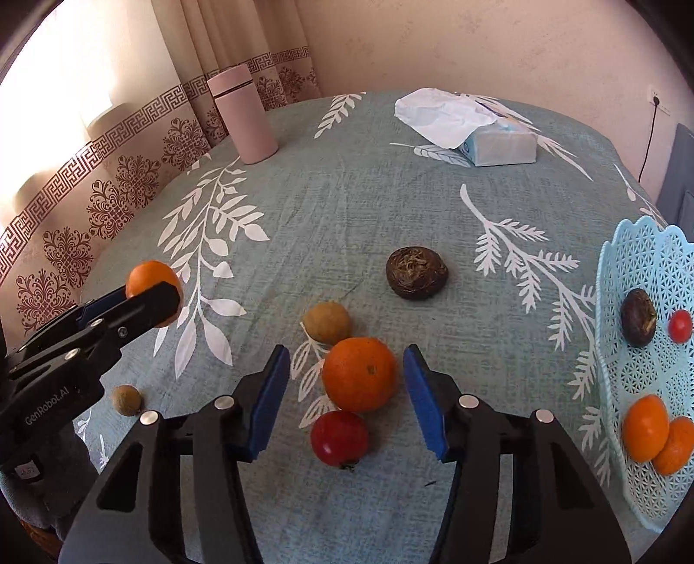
* **distance from camera to the orange seen at (360, 378):** 4.6in
* **the orange seen at (360, 378) width across:** 1.4in
* **viewer distance to the red tomato seen at (338, 433):** 4.3in
